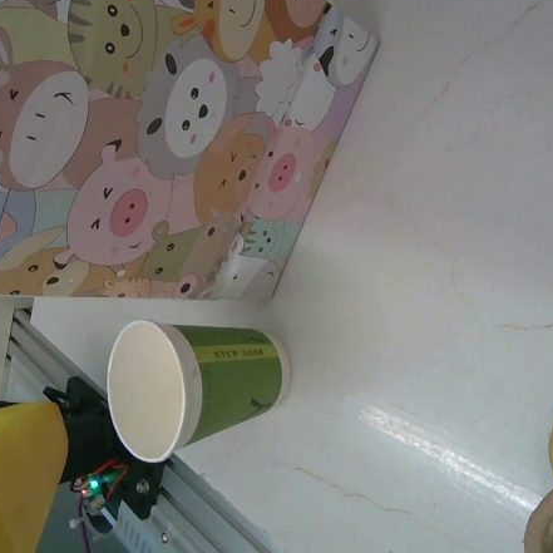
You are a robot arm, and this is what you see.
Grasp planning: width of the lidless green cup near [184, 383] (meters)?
That'd be about 0.071 meters.

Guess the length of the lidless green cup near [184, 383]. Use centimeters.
My estimate is 12.2 centimeters.

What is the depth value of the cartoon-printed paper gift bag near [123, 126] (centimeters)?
Its depth is about 23.3 centimeters.

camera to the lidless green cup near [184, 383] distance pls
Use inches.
Maybe 11.3 inches.

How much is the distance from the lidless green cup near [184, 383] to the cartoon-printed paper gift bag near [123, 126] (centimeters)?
It comes to 14.7 centimeters.

